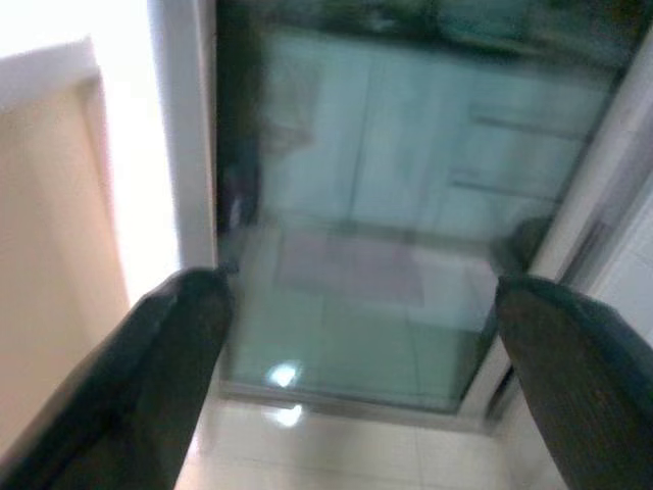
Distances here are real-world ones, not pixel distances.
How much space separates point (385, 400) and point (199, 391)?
0.95m

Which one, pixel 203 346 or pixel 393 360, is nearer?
pixel 203 346

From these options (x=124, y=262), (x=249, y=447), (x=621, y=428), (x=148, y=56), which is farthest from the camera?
(x=249, y=447)

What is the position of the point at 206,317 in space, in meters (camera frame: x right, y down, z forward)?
(-0.025, 0.014, 0.084)

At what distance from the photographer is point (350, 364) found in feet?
3.07

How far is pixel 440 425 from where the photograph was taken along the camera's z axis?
94.9 centimetres

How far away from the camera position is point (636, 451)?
2.32 inches

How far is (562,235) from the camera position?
68.5 cm

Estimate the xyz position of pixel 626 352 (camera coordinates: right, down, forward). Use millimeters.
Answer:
(46, 16, 64)

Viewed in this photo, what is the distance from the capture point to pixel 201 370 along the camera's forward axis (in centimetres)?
8.2

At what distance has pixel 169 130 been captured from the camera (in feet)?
1.41

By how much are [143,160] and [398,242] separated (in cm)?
50.0

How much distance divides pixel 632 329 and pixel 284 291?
786 millimetres

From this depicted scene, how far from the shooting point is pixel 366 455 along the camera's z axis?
86.9 centimetres

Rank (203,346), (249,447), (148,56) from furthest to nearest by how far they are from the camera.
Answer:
1. (249,447)
2. (148,56)
3. (203,346)

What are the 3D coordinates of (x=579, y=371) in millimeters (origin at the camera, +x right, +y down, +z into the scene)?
(43, 21, 70)

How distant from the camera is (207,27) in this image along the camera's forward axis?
0.41 meters

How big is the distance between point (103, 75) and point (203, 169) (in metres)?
0.14

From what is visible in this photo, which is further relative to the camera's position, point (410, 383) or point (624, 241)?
point (410, 383)

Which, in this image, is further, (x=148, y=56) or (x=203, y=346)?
(x=148, y=56)

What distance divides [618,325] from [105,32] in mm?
427

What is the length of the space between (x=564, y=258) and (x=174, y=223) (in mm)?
615

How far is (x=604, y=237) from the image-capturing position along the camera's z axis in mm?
623
